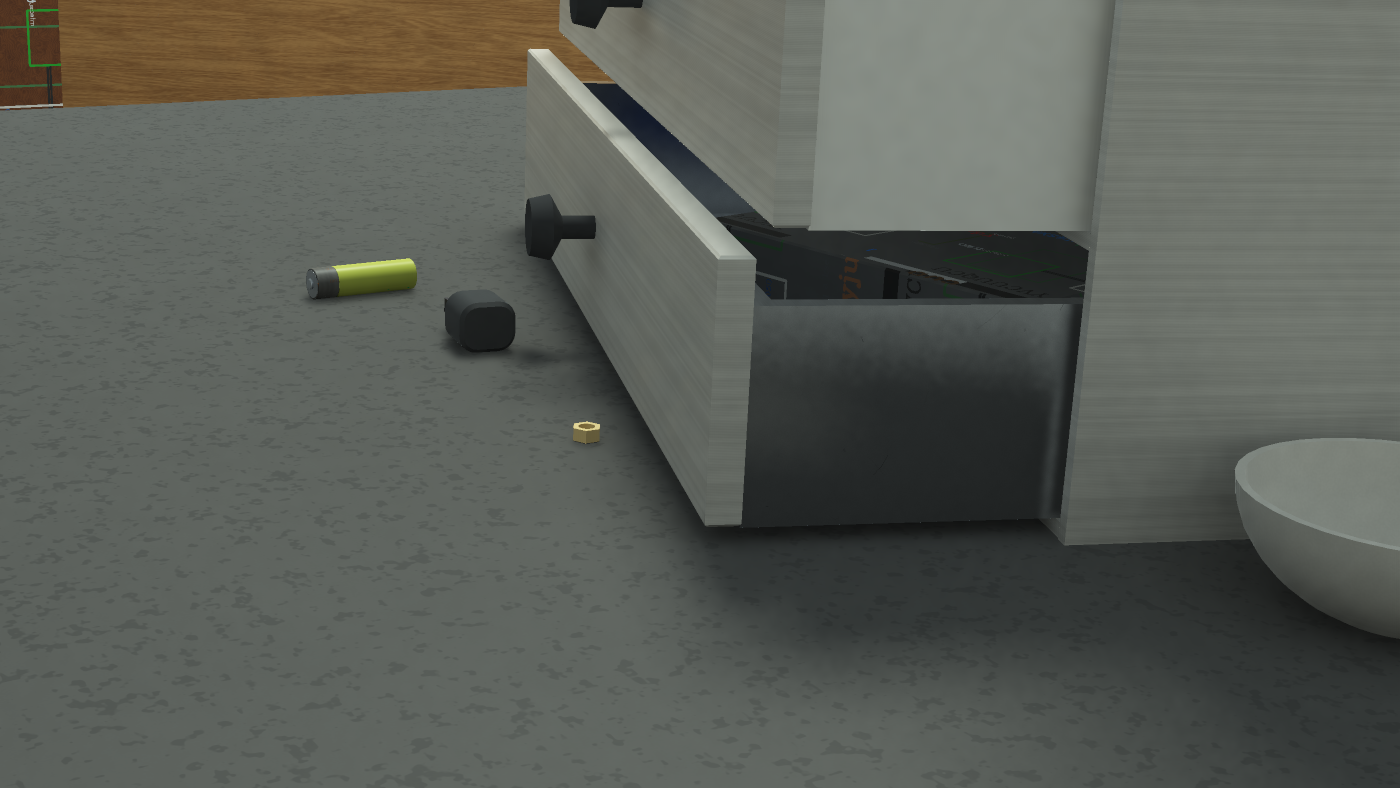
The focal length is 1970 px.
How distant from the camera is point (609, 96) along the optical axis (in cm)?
105.3

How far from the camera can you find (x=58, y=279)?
915 mm

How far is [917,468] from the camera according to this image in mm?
639

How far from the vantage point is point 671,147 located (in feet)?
3.506

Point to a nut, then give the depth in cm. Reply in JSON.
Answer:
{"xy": [586, 432], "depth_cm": 72.1}

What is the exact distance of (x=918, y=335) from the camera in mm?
625

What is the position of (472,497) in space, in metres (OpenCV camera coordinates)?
(-0.077, 0.035, 0.664)

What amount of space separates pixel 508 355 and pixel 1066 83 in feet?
0.995

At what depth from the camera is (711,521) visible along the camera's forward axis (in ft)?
2.059

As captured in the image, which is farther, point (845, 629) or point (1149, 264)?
point (1149, 264)

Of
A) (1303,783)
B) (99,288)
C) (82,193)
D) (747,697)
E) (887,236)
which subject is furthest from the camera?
(82,193)

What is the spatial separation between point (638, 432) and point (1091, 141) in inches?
8.31

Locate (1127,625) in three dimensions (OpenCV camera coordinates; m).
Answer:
(0.127, 0.069, 0.586)

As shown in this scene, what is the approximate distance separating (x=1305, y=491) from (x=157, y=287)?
0.528 m

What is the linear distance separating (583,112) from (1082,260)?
25.2cm

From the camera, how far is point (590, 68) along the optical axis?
14.638 feet

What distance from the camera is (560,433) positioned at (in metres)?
0.733

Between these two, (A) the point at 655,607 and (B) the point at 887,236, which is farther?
(B) the point at 887,236
